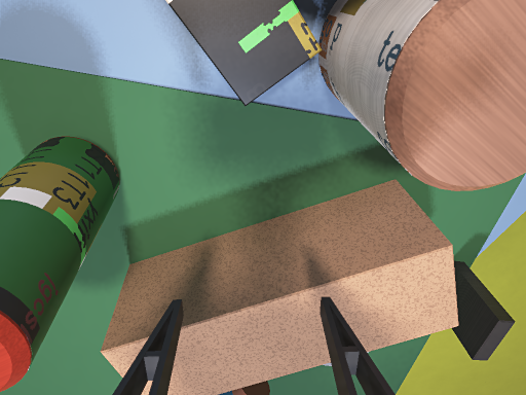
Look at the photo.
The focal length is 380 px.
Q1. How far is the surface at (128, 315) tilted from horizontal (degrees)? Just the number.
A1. 90

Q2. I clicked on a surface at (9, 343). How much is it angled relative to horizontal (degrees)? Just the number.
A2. 44

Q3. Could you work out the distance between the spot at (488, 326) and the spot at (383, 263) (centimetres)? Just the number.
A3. 12

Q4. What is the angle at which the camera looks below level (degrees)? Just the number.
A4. 60

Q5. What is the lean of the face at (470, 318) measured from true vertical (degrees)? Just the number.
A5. 0

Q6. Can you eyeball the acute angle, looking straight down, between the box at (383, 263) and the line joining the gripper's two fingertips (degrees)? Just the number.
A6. 18

